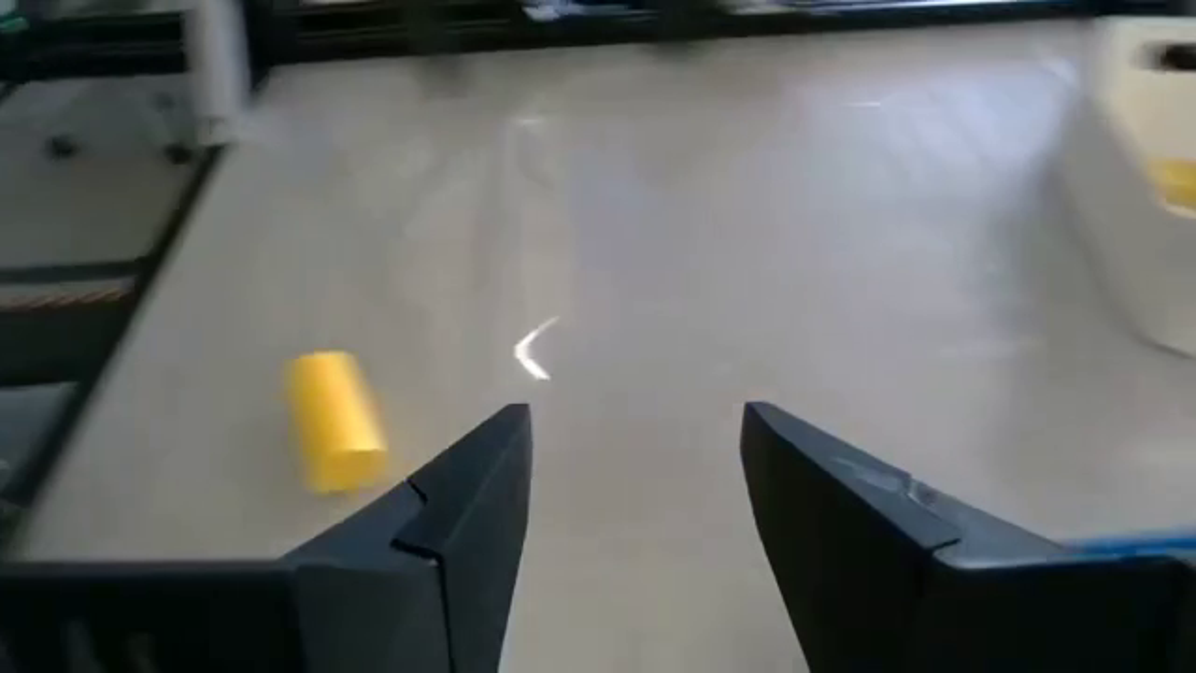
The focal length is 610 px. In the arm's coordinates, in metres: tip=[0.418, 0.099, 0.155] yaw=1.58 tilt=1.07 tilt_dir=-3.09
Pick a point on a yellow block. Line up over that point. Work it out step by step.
Yellow block: pixel (333, 412)
Spot straight below the gripper: (652, 649)
Error right in the image ≈ -0.136 m
Error up in the image ≈ 0.089 m
Image right, in the arm's axes = (cos(yaw), sin(yaw)) = (cos(1.58), sin(1.58)) = (-0.009, 1.000)
Image up, in the arm's axes = (-sin(yaw), cos(yaw)) = (-1.000, -0.009)
Move = error right · image right + error up · image up = -0.136 · (-0.009, 1.000) + 0.089 · (-1.000, -0.009) = (-0.088, -0.137) m
Target = tip + move = (0.418, 0.099) + (-0.088, -0.137) = (0.330, -0.038) m
Distance to move = √((-0.088)² + (-0.137)²) = 0.163 m
Lined up before moving (within 0.02 m)? 0.163 ≥ 0.02, so no
